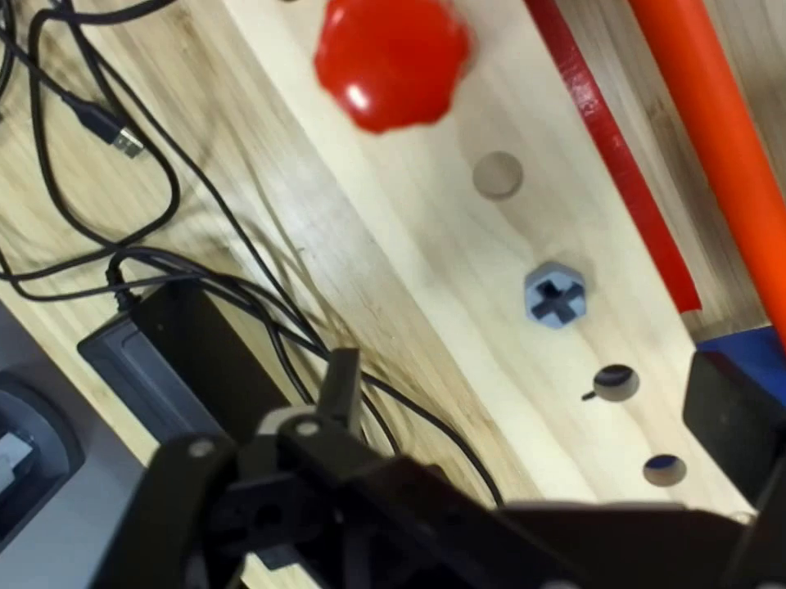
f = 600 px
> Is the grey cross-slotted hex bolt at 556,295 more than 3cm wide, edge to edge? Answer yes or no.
no
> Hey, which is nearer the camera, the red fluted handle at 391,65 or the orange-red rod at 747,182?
the red fluted handle
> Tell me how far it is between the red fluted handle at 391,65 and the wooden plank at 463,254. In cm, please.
9.8cm
